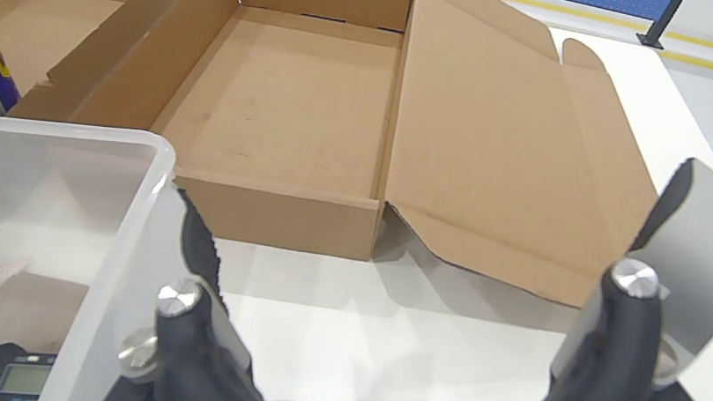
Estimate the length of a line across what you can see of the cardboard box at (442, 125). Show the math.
True span ≈ 48.2 cm
Edges: (119, 63), (643, 164)
Span in the image = √((643 - 119)² + (164 - 63)²) = 534 px
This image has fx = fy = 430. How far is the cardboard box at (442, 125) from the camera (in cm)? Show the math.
Distance from the camera = focal length · true span / span in the image = 430 · 48.2 / 534 = 38.8 cm
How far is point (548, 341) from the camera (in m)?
0.291
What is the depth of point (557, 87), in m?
0.477
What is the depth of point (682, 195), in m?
0.091
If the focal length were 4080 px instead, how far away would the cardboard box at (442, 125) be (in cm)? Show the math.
Distance from the camera = focal length · true span / span in the image = 4080 · 48.2 / 534 = 368.3 cm
